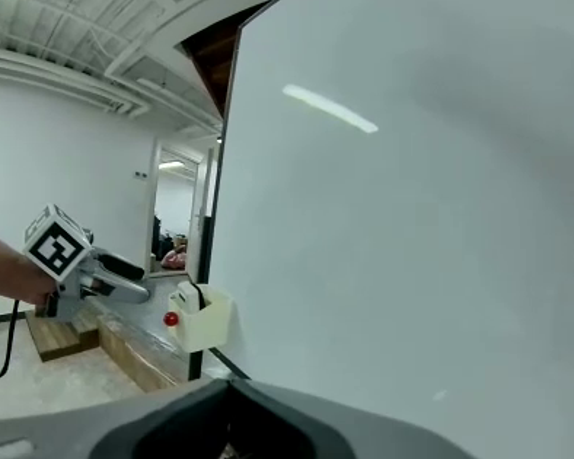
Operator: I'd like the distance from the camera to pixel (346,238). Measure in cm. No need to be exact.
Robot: ~30cm
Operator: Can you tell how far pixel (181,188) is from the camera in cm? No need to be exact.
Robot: ~375cm
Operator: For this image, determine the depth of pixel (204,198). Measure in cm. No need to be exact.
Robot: ~294cm
